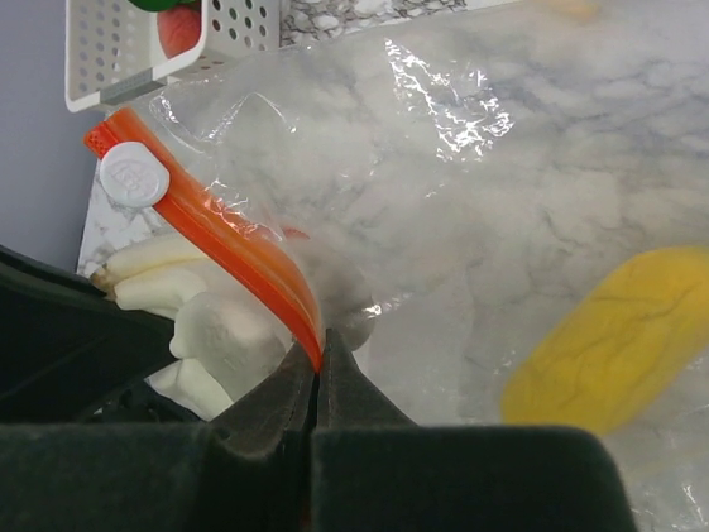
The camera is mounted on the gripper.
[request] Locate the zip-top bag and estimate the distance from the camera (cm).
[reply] <506, 159>, 30 centimetres
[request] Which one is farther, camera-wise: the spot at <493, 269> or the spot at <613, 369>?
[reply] spot at <493, 269>
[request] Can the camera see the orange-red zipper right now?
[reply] Yes.
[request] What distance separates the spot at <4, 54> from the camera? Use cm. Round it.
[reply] 53
